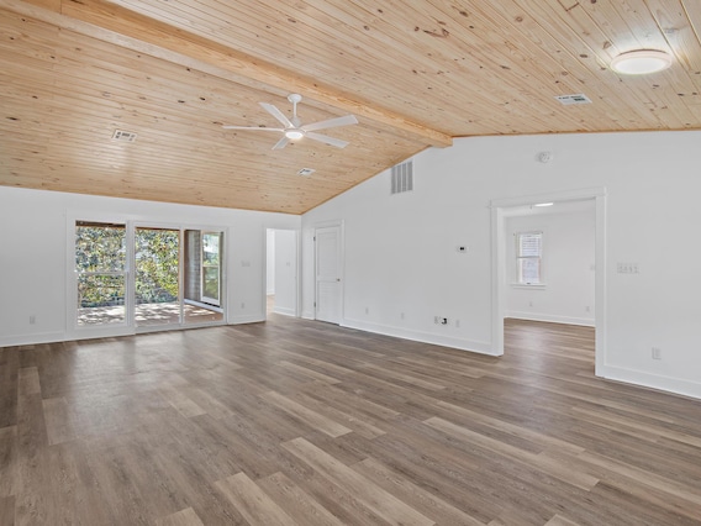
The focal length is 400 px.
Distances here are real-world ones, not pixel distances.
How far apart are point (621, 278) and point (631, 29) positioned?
2.89 meters

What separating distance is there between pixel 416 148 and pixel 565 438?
4685 millimetres

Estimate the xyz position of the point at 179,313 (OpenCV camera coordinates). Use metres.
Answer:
(-3.30, 0.97, 7.80)

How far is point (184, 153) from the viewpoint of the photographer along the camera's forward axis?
18.4ft

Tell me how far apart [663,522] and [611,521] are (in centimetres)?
26

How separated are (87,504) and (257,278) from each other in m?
6.64

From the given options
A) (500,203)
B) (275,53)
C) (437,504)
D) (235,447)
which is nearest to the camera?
(437,504)

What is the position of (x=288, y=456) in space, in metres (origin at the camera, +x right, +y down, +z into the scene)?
(-0.42, 1.29, 2.69)

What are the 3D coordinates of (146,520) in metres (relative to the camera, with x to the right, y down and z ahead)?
(-1.02, 1.29, 2.02)

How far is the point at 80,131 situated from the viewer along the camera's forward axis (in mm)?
4724

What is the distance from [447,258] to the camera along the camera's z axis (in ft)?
20.1

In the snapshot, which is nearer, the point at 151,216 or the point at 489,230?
the point at 489,230

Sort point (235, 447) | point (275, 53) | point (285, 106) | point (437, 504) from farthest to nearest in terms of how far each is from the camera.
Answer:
point (285, 106)
point (275, 53)
point (235, 447)
point (437, 504)

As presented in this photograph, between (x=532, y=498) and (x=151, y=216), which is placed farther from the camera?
(x=151, y=216)

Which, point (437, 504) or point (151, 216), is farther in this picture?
point (151, 216)

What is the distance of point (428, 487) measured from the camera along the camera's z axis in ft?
7.61

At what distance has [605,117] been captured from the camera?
4011 mm

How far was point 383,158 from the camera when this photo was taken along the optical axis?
6669 millimetres

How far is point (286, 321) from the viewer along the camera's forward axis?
874 centimetres

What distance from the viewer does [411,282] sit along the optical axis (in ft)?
21.9

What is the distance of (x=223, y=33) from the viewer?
3.16m

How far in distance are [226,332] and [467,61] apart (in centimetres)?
603

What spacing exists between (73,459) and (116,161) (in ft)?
14.0
